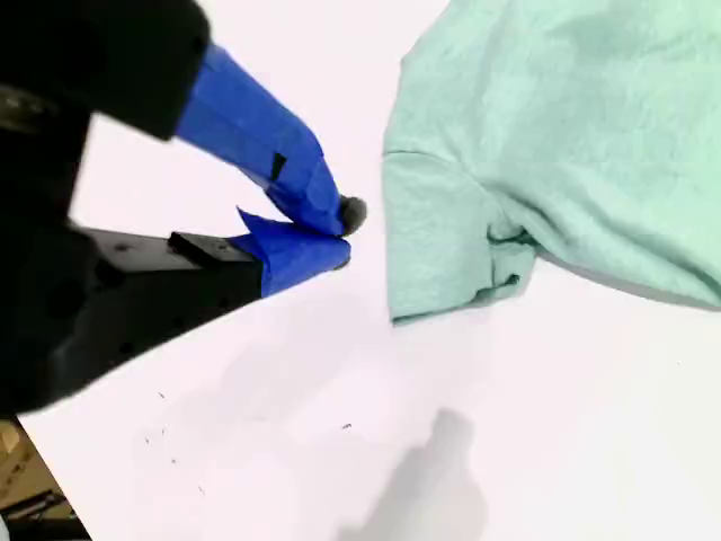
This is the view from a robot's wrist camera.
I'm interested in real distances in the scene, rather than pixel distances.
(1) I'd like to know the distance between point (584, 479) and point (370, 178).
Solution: Approximately 146 mm.
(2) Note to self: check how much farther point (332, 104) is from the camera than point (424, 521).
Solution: Approximately 71 mm.
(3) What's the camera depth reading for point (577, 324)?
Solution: Approximately 145 mm.
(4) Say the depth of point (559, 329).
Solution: Approximately 148 mm.
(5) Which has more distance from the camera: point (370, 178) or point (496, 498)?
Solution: Point (370, 178).
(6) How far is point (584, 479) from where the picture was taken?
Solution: Approximately 136 mm.
